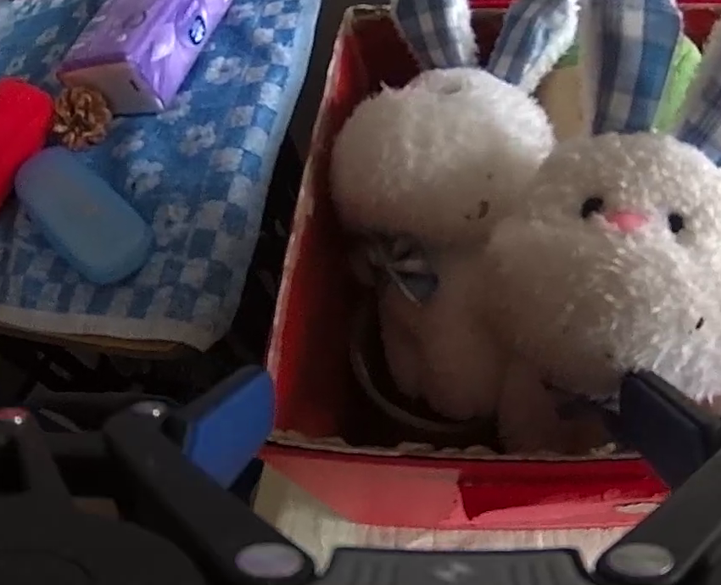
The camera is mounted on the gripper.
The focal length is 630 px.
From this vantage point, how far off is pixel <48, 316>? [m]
0.395 metres.

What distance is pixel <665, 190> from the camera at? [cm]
14.3 centimetres.

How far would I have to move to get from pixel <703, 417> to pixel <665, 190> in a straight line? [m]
0.068 metres.

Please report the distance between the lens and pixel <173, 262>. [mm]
389 millimetres.

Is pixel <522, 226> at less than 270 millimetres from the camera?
Yep.

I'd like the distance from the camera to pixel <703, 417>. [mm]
97 millimetres.

